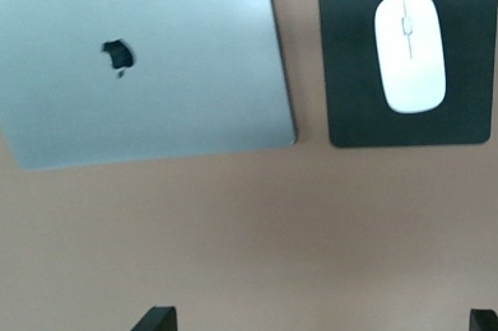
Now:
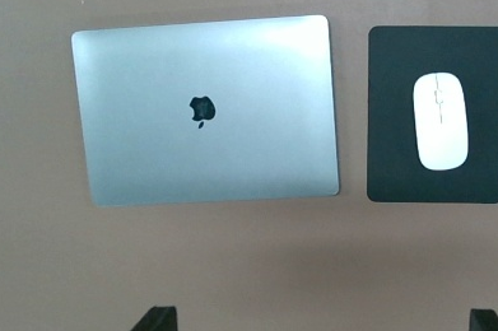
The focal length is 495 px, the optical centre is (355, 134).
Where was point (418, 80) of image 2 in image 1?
[380, 4]
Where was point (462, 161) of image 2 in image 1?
[439, 100]
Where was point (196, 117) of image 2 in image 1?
[114, 65]
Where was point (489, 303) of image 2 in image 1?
[473, 248]
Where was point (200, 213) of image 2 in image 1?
[141, 170]
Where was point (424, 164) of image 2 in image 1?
[393, 107]
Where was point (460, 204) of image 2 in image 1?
[438, 147]
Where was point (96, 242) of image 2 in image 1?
[33, 205]
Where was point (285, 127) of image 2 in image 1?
[222, 71]
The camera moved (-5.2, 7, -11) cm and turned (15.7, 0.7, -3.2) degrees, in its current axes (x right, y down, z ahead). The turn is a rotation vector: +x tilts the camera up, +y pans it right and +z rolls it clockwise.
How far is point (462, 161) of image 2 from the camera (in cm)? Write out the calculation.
In image 1: (439, 100)
Lens distortion: small
Corrected for the turn = (439, 100) rotated by (-15.7, -0.7, 3.2) degrees = (432, 242)
Disparity in y = 242 - 161 = 81 px
Pixels from centre = 242 - 134 = 108 px
Depth = (focal length * move down - pixels from centre * move ahead) / disparity = (495 * 7 - 108 * (-11)) / 81 = (3465 - (-1188)) / 81 = 4653 / 81 = 57.4 cm
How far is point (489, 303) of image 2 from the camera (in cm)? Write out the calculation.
In image 1: (473, 248)
Lens distortion: small
Corrected for the turn = (473, 248) rotated by (-15.7, -0.7, 3.2) degrees = (468, 411)
Disparity in y = 411 - 303 = 108 px
Pixels from centre = 411 - 134 = 277 px
Depth = (focal length * move down - pixels from centre * move ahead) / disparity = (495 * 7 - 277 * (-11)) / 108 = (3465 - (-3047)) / 108 = 6512 / 108 = 60.3 cm
